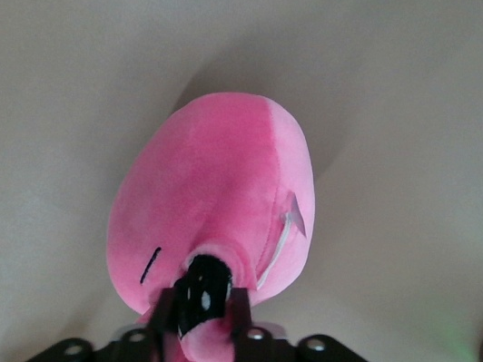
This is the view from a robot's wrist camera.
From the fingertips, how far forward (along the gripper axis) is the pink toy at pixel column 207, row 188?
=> 2.0 cm
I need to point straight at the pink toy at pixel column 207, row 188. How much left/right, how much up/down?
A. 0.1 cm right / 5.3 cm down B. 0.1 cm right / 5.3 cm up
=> B.
